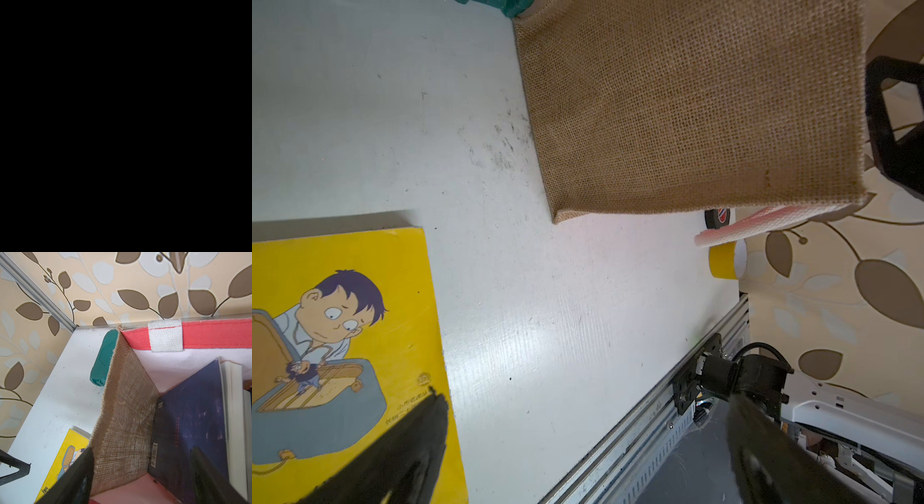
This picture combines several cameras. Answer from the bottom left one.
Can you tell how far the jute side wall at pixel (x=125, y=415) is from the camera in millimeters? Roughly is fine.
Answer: 185 mm
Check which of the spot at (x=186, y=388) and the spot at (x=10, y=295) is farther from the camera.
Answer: The spot at (x=10, y=295)
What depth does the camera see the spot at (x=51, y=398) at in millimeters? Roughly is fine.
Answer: 603 mm
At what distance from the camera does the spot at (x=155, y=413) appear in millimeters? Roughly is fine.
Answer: 278 mm
